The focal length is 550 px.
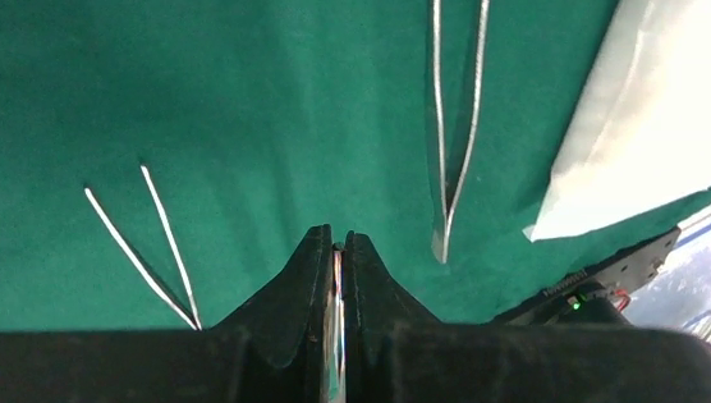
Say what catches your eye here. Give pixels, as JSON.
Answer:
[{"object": "slim steel instrument", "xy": [335, 363]}]

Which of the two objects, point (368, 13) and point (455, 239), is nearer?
point (368, 13)

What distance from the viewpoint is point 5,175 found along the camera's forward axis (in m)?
0.134

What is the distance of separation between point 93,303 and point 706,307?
0.653 meters

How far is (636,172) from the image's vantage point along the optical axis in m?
0.231

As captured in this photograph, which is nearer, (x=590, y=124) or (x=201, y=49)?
(x=201, y=49)

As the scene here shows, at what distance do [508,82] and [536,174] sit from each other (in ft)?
0.222

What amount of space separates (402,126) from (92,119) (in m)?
0.098

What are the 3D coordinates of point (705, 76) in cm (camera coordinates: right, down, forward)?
(12.0, -4.3, 18.9)

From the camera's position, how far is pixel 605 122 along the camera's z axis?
221 mm

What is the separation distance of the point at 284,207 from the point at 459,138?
7.1 centimetres

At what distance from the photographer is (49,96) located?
0.411 feet

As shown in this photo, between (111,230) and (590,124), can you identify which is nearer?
(111,230)

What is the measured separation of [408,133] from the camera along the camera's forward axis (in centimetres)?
19.3

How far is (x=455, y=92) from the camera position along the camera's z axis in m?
0.189

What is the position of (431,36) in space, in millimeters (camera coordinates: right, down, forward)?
(23, -51, 167)

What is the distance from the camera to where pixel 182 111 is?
5.71 inches

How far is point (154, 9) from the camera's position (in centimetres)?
12.3
